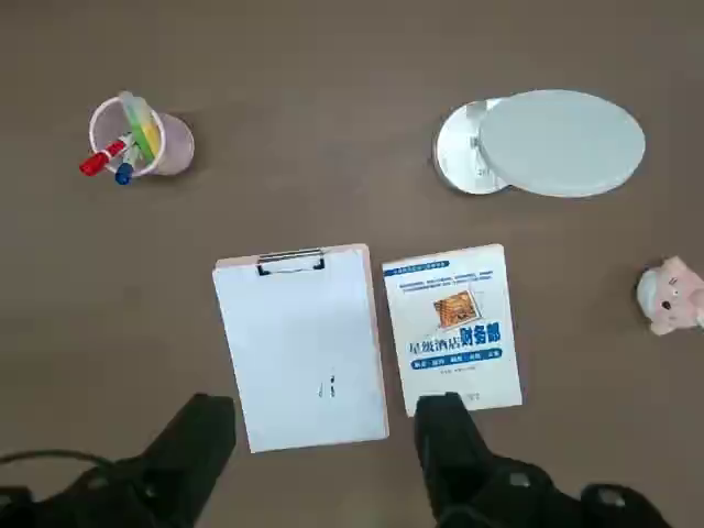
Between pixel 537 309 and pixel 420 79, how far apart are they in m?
0.362

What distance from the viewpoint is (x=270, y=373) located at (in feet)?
2.111

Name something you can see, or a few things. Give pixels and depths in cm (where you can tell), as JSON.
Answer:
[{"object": "white foldable desk lamp", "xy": [540, 146]}, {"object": "booklet", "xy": [453, 329], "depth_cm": 61.1}]

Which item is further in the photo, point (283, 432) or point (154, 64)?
point (283, 432)

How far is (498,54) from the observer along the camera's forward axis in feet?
1.811

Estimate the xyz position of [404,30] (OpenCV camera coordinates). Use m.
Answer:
(0.063, -0.310, 0.550)

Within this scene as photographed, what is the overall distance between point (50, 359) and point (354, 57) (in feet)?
2.095

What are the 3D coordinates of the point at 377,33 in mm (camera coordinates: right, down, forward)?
(29, -307, 551)

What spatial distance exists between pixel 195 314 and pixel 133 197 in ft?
0.618

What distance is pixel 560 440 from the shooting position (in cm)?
65.7

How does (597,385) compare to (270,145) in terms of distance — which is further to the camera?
(597,385)

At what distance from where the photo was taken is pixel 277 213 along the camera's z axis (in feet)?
1.971

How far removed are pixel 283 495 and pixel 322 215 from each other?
1.510 feet

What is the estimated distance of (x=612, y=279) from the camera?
1.988 feet

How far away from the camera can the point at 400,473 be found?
67.6cm

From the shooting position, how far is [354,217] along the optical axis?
0.599 meters

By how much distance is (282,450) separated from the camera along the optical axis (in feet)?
2.208
